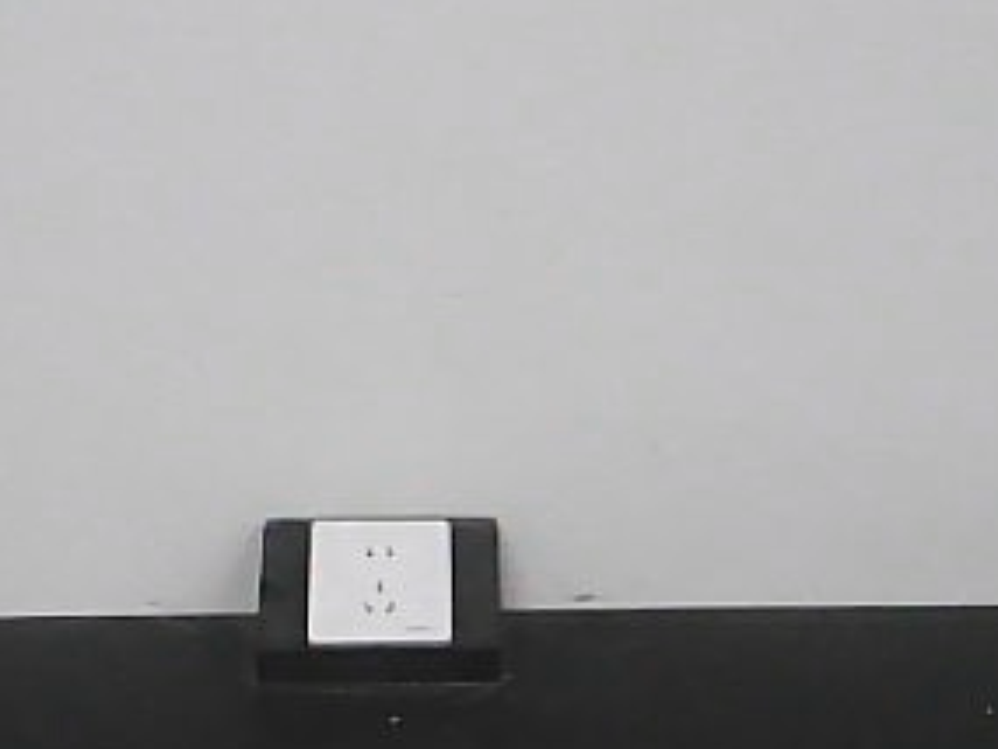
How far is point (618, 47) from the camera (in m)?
0.971
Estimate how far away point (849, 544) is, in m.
1.098
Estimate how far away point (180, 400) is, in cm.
104.7
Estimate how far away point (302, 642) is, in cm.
102.1
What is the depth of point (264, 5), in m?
0.951
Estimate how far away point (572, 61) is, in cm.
96.9
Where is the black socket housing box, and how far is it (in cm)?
(390, 600), 103.6 cm
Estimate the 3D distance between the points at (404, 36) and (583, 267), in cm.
16.8
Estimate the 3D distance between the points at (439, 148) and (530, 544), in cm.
25.8
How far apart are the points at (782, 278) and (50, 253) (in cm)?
43.0
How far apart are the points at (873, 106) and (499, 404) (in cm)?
27.9
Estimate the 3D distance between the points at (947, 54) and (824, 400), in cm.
21.3
